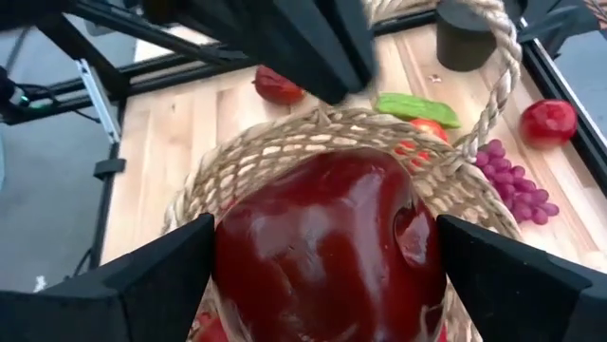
If this were one lens of a stereo pair, which would show the smaller disparity between left and right images: the red apple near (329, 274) or the wrinkled green cucumber?
A: the wrinkled green cucumber
B: the red apple
Answer: A
In a y-up frame laid over the photo, is the y component of the offset vector from the red apple toward the wrinkled green cucumber positive or negative?
A: positive
B: negative
Answer: A
Would cropping away the right half of this picture keep the wrinkled green cucumber in view?
A: yes
B: no
Answer: B
Would the wrinkled green cucumber take up less of the picture if it were relocated to the red apple's position?
A: yes
B: no
Answer: B
